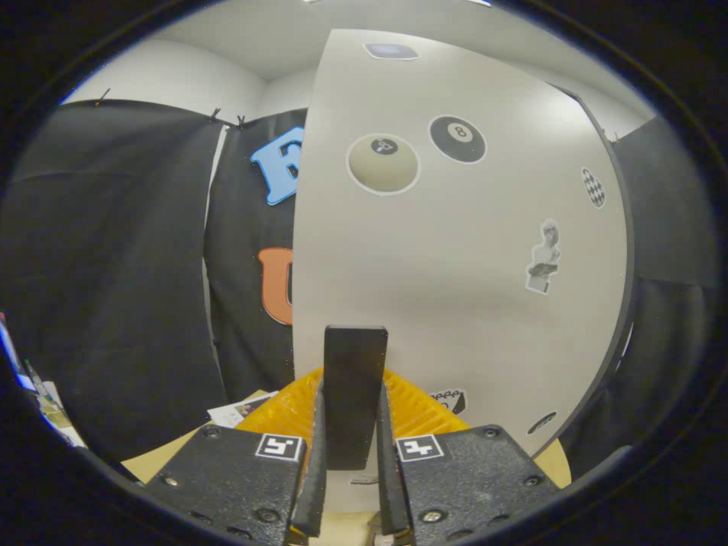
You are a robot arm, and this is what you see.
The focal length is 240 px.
<question>Report the depth value at the surface at (284, 296). Use cm.</question>
<answer>~92.9 cm</answer>
<question>What's the camera depth reading for the surface at (234, 349)? Use cm.</question>
<answer>~98.3 cm</answer>
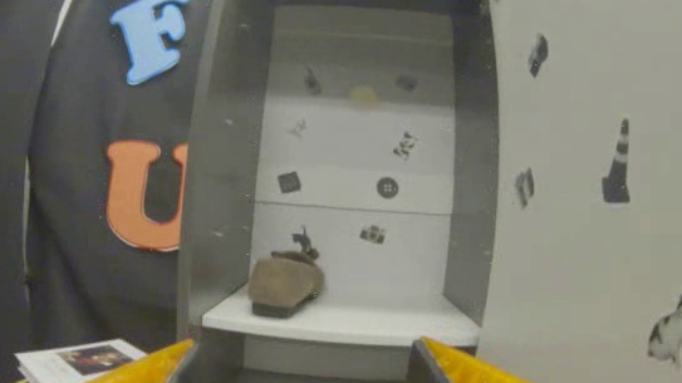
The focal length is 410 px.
<question>Report the depth value at the surface at (207, 181). Use cm.</question>
<answer>~47.7 cm</answer>
<question>What's the camera depth reading for the surface at (508, 302)? Use cm.</question>
<answer>~39.2 cm</answer>
